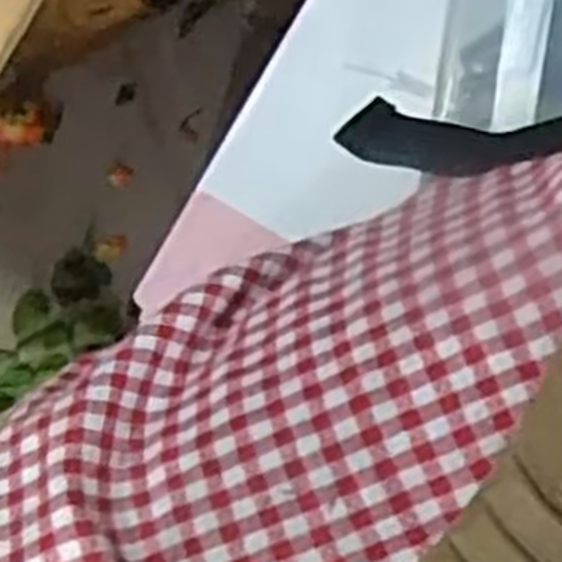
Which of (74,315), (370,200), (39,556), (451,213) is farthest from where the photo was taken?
(74,315)

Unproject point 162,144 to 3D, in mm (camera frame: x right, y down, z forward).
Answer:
(-94, -108, 880)

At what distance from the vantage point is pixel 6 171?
857 millimetres

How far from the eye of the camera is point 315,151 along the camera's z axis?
509 mm

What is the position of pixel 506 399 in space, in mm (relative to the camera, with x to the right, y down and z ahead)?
(64, 33, 325)

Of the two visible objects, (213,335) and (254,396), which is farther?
(213,335)

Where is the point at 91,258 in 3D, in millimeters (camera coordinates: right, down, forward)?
(-146, -17, 862)

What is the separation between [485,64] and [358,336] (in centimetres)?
15.8

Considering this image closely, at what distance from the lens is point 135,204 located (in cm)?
86.7

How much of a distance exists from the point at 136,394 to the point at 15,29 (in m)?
0.260

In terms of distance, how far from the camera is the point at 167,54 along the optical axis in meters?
0.891

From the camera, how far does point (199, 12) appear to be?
0.888 metres

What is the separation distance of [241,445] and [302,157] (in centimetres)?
19.7

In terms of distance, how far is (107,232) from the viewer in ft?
2.837

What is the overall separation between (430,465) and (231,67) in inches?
24.35

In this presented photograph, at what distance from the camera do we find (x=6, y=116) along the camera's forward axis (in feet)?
2.802

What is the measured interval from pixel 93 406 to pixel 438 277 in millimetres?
115

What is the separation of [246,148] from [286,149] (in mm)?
18

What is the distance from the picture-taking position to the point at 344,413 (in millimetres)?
336

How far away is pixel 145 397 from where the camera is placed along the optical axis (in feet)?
1.232

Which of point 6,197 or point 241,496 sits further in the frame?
point 6,197

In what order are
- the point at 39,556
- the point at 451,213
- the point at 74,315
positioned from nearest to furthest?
1. the point at 39,556
2. the point at 451,213
3. the point at 74,315
